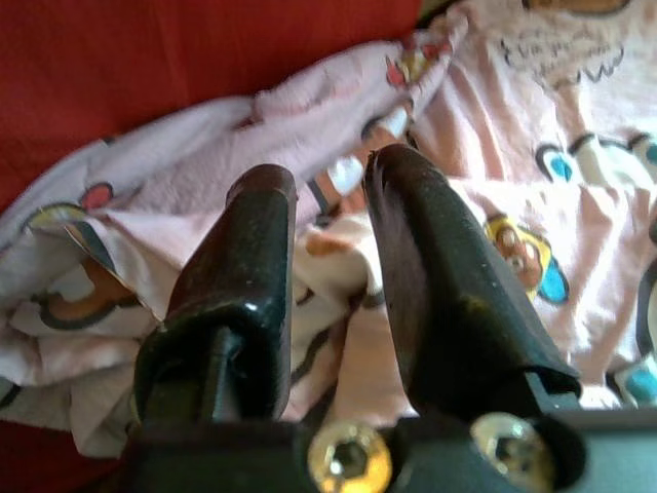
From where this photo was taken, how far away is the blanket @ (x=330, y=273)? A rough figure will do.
approx. 9 in

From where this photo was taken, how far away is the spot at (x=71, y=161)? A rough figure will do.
approx. 15 in

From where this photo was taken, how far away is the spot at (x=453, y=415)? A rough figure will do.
approx. 3 in

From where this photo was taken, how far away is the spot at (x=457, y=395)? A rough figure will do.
approx. 3 in

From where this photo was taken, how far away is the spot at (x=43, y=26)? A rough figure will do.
approx. 11 in

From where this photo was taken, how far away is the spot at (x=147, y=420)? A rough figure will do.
approx. 3 in

